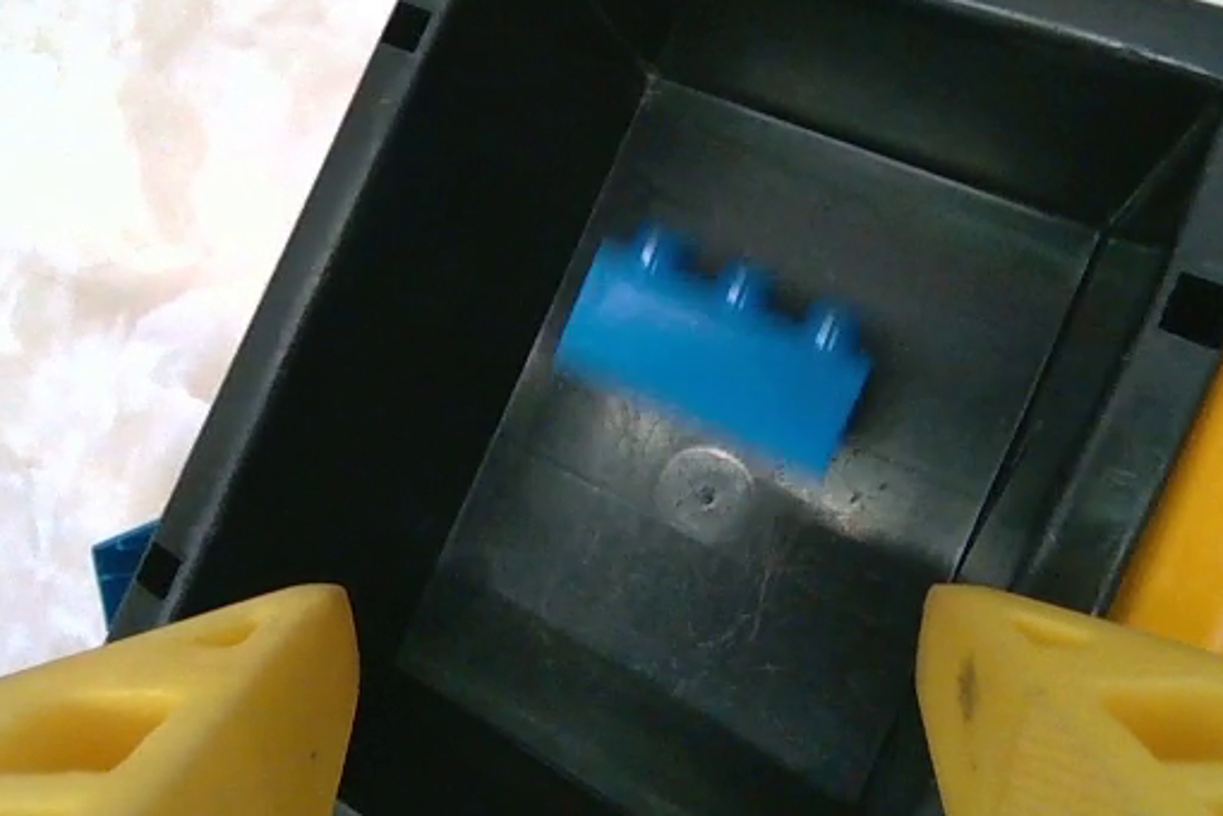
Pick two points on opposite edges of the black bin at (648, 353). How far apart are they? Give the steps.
Real size ≈ 11.8 cm
Endpoints: (307, 198), (1123, 570)
Apparent size = √((1123 - 307)² + (570 - 198)²) = 897 px
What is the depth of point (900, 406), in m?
0.184
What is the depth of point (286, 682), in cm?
7.6
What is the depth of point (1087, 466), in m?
0.105
